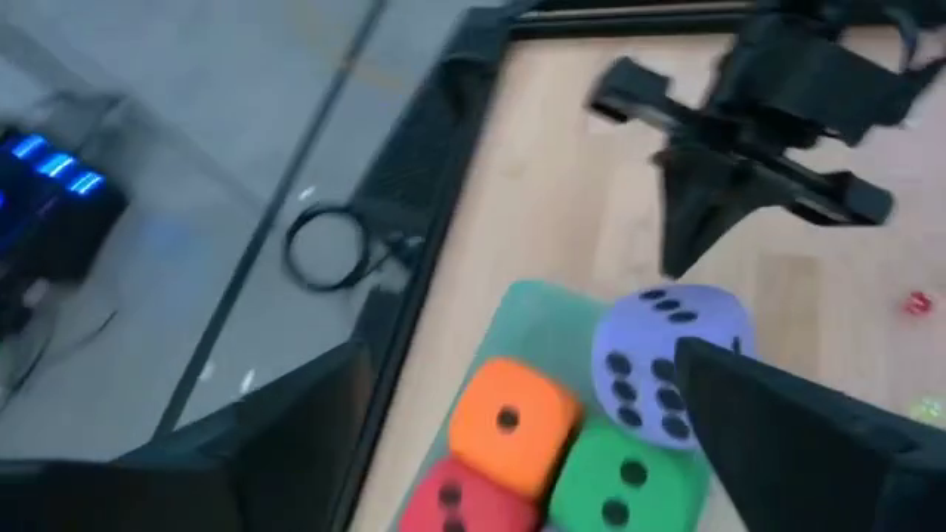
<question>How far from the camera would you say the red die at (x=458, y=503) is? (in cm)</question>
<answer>32.1</answer>
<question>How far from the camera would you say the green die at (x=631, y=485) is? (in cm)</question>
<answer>29.8</answer>
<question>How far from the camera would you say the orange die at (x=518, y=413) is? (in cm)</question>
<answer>33.6</answer>
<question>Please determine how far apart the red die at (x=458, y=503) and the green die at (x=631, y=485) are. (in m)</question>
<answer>0.113</answer>
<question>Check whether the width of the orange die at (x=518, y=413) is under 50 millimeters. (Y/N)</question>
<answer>N</answer>
